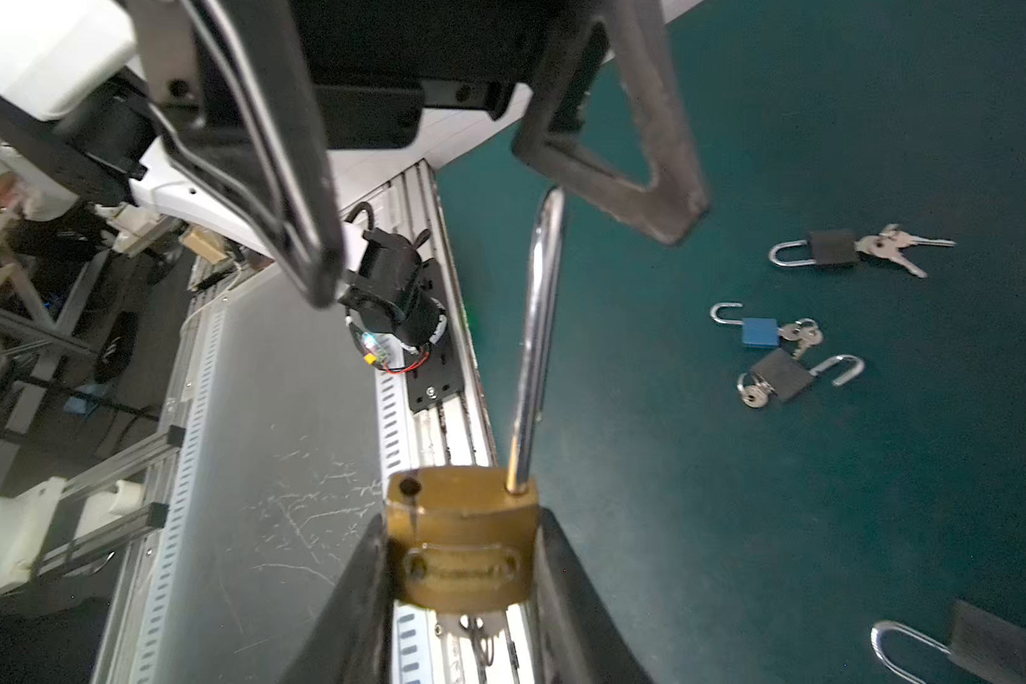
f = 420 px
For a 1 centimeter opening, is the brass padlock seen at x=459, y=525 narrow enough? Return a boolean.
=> false
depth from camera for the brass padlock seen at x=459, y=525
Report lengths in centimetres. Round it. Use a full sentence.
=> The depth of the brass padlock seen at x=459, y=525 is 8 centimeters.
